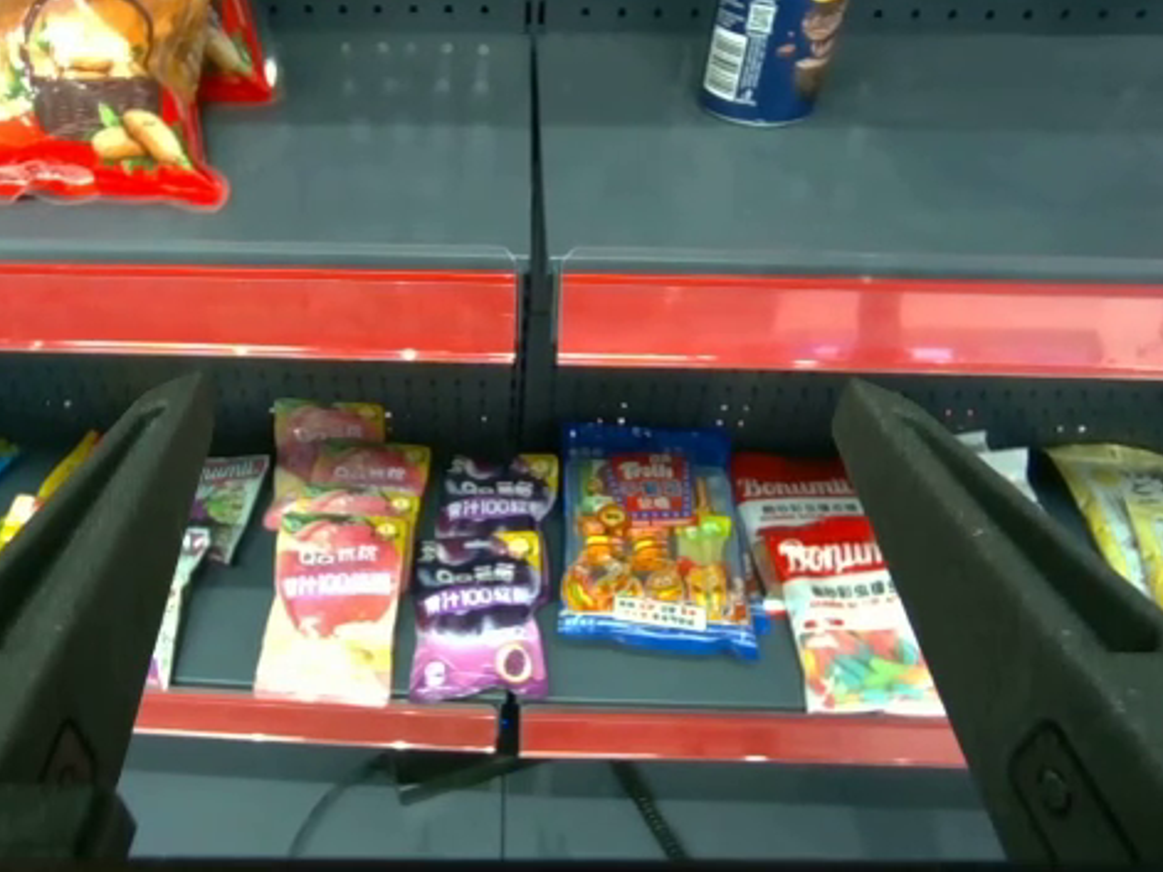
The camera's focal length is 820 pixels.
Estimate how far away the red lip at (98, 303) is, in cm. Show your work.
True size: about 3.9 cm
Opposite edges: (97, 351), (99, 264)
Size in the image = sqrt((99 - 97)^2 + (351 - 264)^2) = 87 px
Distance = focal length * true size / size in the image = 820 * 3.9 / 87 = 36.8 cm
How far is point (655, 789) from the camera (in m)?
0.954
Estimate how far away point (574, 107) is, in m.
0.470
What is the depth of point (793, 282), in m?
0.346
